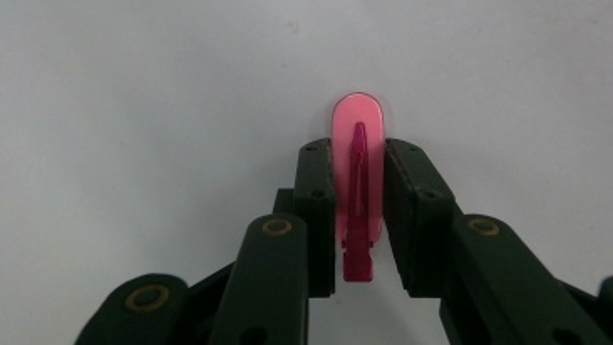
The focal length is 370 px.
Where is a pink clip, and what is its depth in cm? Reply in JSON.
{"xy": [357, 124], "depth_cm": 8.9}
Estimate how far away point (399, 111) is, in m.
0.107
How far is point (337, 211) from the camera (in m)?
0.089
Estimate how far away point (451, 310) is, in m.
0.071
